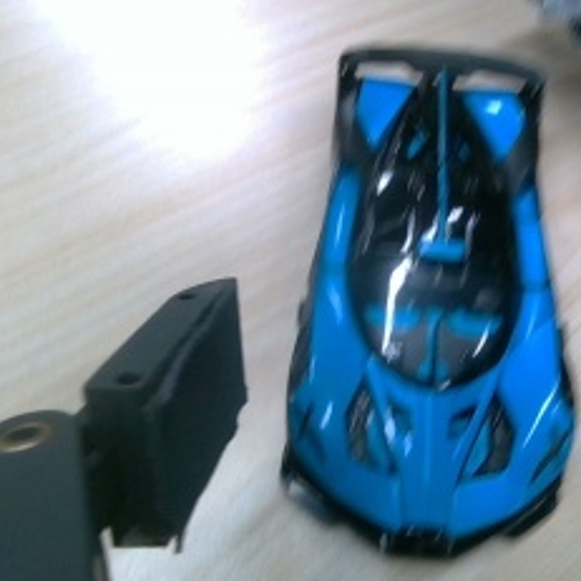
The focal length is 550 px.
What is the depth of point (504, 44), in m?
0.24
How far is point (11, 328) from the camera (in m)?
0.15
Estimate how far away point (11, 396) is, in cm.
14.2
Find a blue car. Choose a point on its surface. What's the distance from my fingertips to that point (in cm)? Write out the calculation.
Where the fingertips would meet: at (416, 315), depth ≈ 11.4 cm
Blue car: at (431, 398), depth ≈ 12.2 cm
Ahead = object depth − fingertip depth = 12.2 − 11.4 = 0.8 cm
Right of the fingertips ≈ 0.4 cm
Down from the fingertips ≈ 1.9 cm
Straight-line distance = √(ahead² + right² + down²) = √(0.8² + 0.4² + 1.9²) = 2.1 cm
